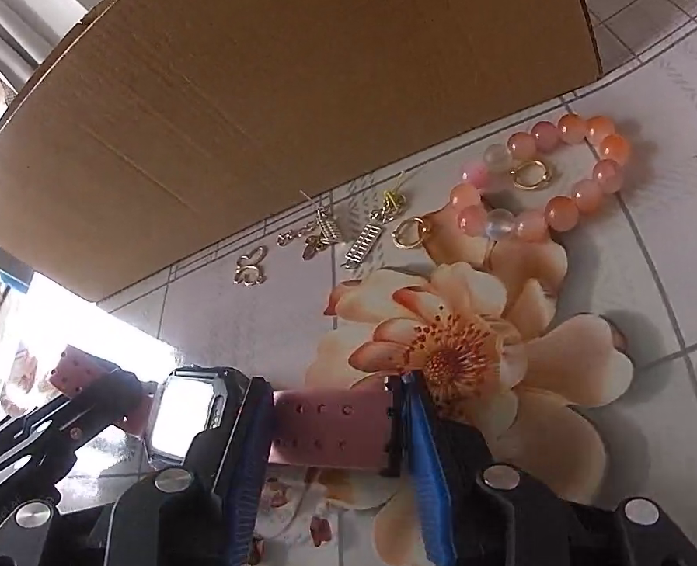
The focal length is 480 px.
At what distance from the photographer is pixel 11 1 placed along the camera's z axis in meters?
1.262

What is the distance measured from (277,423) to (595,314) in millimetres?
91

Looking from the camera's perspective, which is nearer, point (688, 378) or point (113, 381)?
point (688, 378)

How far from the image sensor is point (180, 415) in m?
0.151

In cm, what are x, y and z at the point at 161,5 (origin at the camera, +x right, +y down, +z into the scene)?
(-5.6, -8.4, 11.8)

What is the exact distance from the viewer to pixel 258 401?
110mm

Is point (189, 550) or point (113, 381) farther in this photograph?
point (113, 381)

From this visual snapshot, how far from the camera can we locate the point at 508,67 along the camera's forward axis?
14.4 centimetres

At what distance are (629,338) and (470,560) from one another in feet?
0.234

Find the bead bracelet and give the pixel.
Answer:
(564,181)

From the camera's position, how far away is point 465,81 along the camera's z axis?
0.492ft

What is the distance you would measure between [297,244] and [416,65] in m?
0.085

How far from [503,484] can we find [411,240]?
3.87 inches

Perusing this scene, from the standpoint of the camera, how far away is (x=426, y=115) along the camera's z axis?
16.3 centimetres

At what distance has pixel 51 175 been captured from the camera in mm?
176

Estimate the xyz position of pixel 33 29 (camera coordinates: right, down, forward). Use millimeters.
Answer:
(-1240, -1004, 1383)

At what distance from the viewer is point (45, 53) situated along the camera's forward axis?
4.767 feet

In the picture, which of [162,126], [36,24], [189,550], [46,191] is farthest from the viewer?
[36,24]
